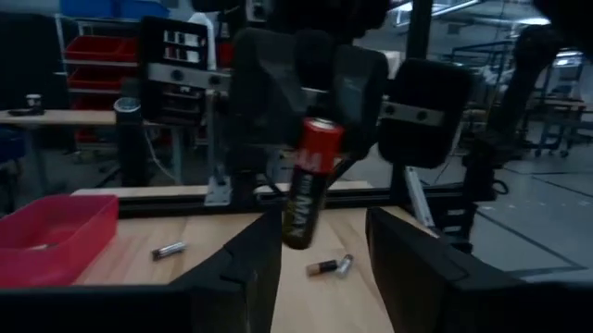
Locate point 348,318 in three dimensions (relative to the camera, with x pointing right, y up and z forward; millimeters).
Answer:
(61, -182, 364)

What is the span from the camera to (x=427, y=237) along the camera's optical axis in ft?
0.26

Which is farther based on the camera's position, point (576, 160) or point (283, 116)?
point (576, 160)

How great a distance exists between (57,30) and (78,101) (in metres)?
0.79

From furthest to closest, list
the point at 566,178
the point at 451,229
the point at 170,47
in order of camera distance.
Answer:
the point at 566,178 → the point at 451,229 → the point at 170,47

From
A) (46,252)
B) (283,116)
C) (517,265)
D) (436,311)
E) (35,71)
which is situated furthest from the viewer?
(35,71)

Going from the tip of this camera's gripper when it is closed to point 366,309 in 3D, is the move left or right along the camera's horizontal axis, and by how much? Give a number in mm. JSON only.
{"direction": "right", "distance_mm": 77}

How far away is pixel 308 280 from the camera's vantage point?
1.418 feet

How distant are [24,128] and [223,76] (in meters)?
3.45

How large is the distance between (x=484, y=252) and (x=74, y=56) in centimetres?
449.1

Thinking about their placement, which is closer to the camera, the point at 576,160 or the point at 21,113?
the point at 21,113

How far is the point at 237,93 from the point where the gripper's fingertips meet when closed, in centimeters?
8.0

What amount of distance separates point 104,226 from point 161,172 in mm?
2723

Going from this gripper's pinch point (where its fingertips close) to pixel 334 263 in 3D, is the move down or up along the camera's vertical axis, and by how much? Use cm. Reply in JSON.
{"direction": "down", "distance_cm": 12.4}

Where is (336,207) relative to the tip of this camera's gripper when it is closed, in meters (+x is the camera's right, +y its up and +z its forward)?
(0.077, -0.069, 0.578)

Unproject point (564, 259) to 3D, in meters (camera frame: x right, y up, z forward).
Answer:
(1.849, -0.628, 2.064)

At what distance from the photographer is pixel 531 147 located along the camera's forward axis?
4501 mm

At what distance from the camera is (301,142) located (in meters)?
0.10

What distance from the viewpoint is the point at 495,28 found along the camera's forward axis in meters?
4.22

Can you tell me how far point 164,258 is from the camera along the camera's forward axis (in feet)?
1.54

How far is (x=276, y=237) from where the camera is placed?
8.8 centimetres

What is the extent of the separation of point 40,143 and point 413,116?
3549mm

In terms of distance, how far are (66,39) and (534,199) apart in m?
5.54

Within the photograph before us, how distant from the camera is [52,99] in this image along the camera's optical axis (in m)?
3.42

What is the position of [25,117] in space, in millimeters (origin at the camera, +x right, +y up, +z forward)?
(-2184, 411, 2377)

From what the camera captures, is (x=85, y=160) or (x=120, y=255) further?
(x=85, y=160)

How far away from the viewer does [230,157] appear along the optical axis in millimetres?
596
